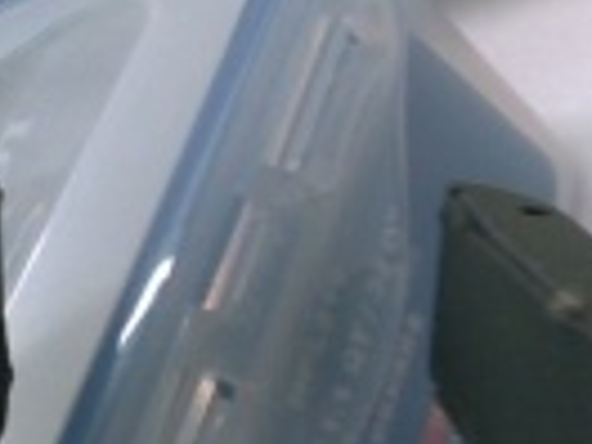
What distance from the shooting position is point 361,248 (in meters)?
0.103

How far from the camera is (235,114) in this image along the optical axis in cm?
8.9

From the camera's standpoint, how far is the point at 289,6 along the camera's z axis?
9.4 centimetres

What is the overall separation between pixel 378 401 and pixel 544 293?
0.030 metres

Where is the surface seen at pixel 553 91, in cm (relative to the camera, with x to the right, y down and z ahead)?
(4.2, -2.2, 16.9)

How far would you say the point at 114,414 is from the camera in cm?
8.1

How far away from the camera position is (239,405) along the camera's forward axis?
8.9 cm

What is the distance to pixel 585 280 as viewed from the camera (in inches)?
3.30

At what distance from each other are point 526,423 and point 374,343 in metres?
0.022

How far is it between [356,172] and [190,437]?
33 millimetres

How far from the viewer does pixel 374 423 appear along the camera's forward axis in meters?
0.106

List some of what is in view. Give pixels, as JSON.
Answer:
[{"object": "box", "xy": [199, 87]}]

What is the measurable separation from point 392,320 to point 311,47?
32mm

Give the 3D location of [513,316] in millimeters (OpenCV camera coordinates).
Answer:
(18, 8, 88)

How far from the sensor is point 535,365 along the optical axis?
85 mm
